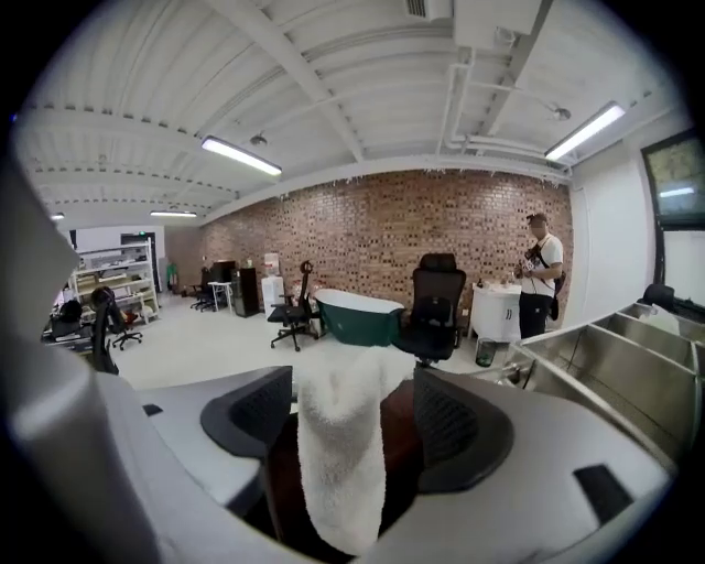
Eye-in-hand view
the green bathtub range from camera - 204 cm
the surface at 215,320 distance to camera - 287 cm
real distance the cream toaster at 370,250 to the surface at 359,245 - no cream toaster in this image
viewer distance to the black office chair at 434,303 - 154 cm
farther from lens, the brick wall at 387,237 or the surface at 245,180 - the surface at 245,180
